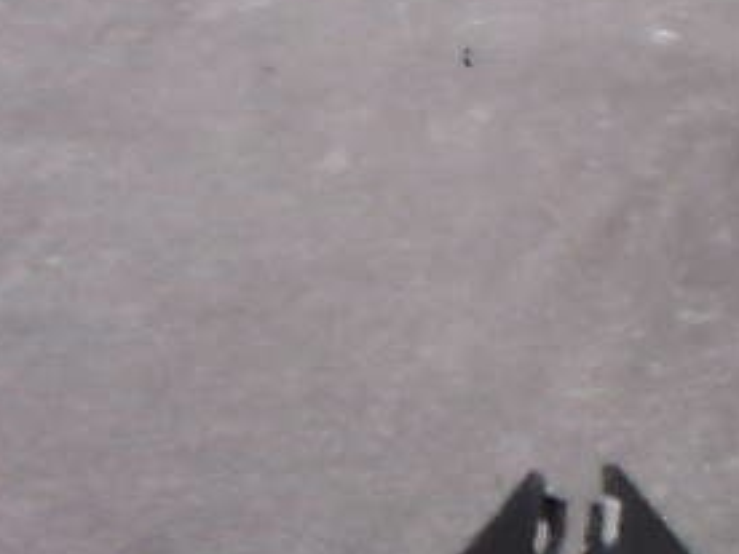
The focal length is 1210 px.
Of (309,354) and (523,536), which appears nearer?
(523,536)

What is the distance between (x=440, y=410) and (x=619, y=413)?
4.4cm

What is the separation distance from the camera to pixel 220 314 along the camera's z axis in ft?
1.14

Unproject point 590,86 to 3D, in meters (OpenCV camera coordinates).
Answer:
(0.079, -0.069, 0.431)

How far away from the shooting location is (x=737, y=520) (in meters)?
0.26

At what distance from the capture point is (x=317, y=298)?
347 millimetres

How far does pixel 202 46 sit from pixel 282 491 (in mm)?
249

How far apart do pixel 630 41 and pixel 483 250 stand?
147mm

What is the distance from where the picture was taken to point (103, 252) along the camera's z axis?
378mm

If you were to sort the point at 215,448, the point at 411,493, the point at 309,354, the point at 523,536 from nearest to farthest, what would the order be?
the point at 523,536 < the point at 411,493 < the point at 215,448 < the point at 309,354

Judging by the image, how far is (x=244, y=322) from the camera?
0.34m

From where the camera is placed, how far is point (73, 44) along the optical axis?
0.51 meters

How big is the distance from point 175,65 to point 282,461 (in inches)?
8.94

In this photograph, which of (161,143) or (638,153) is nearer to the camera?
(638,153)

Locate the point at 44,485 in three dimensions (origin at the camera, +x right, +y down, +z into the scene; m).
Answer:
(-0.073, 0.048, 0.301)

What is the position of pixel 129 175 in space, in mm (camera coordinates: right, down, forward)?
(-77, -34, 415)

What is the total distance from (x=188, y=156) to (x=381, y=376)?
139 millimetres

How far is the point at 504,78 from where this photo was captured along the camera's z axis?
0.44 metres

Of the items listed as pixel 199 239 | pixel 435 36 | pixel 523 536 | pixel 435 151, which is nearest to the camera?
pixel 523 536

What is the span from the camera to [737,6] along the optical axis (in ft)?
1.55

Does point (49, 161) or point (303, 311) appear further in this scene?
point (49, 161)

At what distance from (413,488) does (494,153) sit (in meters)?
0.15

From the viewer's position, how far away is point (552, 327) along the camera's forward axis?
12.75 inches
